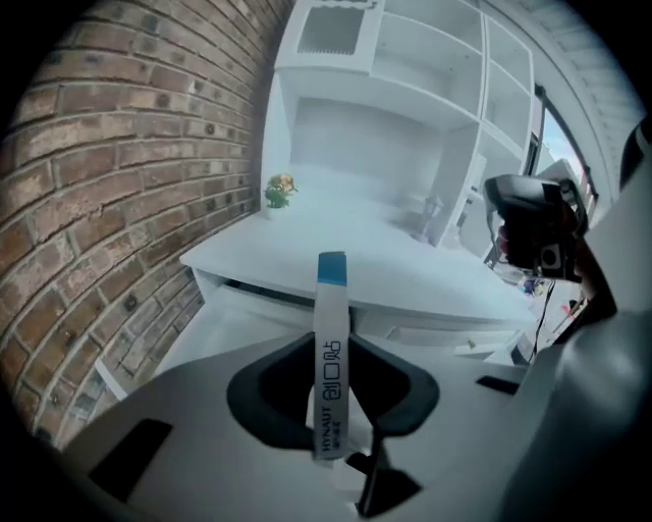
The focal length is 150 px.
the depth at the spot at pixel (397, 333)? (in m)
0.284 m
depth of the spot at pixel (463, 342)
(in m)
0.300 m
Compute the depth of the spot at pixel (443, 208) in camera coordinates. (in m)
0.504 m
